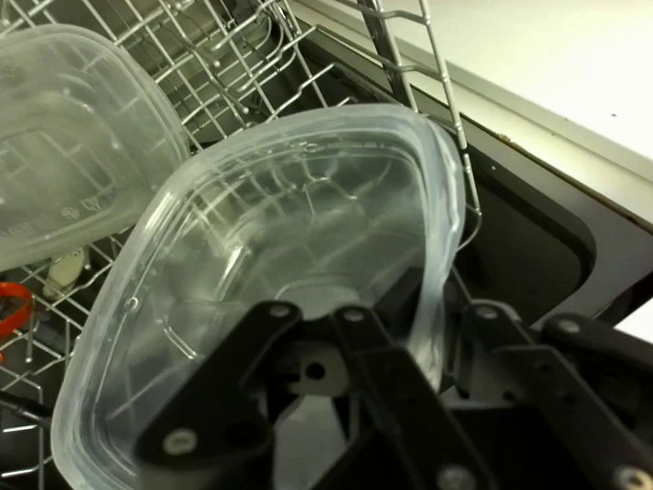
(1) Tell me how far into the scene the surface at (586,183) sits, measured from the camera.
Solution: 36.5 centimeters.
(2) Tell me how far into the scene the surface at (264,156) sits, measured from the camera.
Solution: 21.7 centimeters.
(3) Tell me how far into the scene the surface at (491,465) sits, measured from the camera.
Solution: 8.3 centimeters.
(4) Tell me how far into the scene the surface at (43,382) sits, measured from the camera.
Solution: 51.9 centimeters.
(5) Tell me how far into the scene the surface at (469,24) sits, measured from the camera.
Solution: 51.5 centimeters.
